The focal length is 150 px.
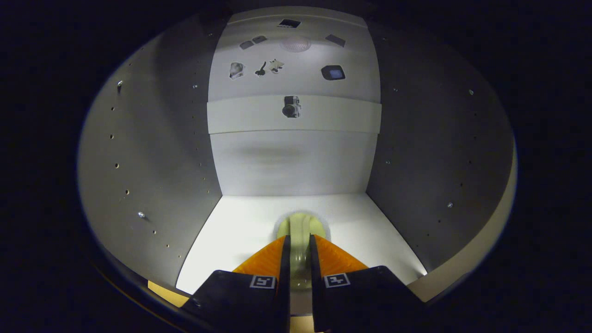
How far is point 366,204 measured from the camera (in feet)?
0.986

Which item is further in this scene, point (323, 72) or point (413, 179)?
point (323, 72)

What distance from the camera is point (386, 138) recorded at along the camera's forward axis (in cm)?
25.2

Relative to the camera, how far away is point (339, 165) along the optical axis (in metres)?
0.309

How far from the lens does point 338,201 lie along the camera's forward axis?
31.6 cm

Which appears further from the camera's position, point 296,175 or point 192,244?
point 296,175

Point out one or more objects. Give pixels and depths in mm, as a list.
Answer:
- cabinet floor (241, 231): 223 mm
- back wall (293, 162): 296 mm

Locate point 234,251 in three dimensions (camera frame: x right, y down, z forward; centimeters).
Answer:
(-9.6, 13.3, 17.9)

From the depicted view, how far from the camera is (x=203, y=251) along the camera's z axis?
0.165 m

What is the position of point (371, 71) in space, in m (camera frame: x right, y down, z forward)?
(0.147, -0.237, 0.215)

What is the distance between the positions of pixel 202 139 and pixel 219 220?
6.87 inches

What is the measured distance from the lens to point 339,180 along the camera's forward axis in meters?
0.327

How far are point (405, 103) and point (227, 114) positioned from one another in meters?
0.309

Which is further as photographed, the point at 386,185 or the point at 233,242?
the point at 386,185

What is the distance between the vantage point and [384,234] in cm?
21.2

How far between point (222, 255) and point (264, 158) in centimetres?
21.2

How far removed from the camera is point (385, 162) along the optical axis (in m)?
0.260

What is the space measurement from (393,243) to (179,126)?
39.0 cm
